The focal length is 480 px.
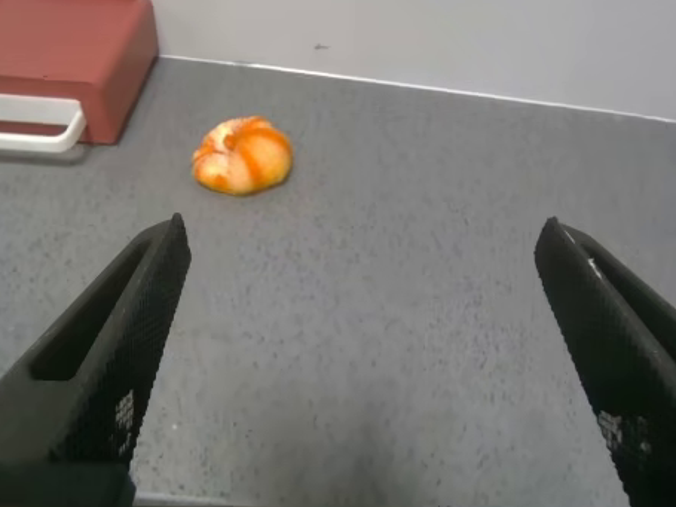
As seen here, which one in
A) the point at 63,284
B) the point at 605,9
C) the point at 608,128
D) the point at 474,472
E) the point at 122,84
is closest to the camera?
the point at 474,472

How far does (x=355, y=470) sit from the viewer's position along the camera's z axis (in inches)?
13.44

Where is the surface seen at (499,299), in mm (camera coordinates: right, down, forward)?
(152, 43, 458)

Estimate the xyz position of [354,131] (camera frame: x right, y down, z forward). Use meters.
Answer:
(0.020, -0.152, 0.604)

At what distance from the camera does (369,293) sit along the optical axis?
0.44m

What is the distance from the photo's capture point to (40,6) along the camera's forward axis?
0.56 metres

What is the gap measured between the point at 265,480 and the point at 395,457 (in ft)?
0.31

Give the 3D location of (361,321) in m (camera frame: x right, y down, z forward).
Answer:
(0.021, 0.060, 0.423)

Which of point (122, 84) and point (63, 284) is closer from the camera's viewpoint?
point (63, 284)

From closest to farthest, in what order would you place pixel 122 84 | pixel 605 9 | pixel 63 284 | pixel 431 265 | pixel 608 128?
pixel 63 284, pixel 431 265, pixel 122 84, pixel 605 9, pixel 608 128

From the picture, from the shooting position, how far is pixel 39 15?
0.55 m

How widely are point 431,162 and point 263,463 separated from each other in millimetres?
390

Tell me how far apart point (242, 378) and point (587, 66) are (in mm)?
614

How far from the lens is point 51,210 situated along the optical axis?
46.3 cm

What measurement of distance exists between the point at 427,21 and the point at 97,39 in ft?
1.31

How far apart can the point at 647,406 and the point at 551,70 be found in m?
0.69

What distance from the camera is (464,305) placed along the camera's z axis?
448mm

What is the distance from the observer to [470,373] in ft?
1.32

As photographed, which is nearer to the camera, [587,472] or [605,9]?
[587,472]

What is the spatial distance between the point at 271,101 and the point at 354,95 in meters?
0.12

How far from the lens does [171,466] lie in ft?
1.08

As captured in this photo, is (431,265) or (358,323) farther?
(431,265)

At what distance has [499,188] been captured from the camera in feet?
1.85
